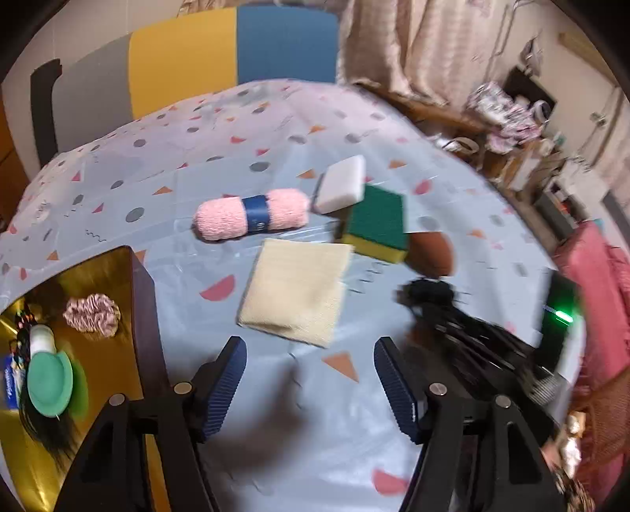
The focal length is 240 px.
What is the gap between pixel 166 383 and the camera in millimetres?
156

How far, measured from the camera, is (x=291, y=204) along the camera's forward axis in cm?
25.6

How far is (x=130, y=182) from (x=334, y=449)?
488 millimetres

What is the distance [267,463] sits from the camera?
0.462ft

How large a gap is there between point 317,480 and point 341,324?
14.1 centimetres

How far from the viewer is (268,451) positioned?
14.7 centimetres

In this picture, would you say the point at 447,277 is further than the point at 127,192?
No

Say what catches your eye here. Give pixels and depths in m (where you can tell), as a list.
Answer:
- cream cloth (295, 288): 0.207 m
- pink scrunchie (92, 315)
- pink towel (252, 215): 0.243 m

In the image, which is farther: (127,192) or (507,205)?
(507,205)

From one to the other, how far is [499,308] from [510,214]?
33.0 centimetres

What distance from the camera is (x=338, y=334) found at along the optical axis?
21.4 centimetres

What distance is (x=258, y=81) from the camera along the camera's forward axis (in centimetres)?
56.2

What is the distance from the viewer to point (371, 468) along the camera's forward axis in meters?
0.143

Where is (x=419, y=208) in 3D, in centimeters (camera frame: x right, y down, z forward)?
(16.5, -10.1, 32.9)

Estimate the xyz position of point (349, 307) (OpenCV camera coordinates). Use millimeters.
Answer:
(39, 31, 231)

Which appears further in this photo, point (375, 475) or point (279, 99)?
point (279, 99)

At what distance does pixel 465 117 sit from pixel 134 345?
1401 millimetres

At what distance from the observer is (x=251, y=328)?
0.671ft
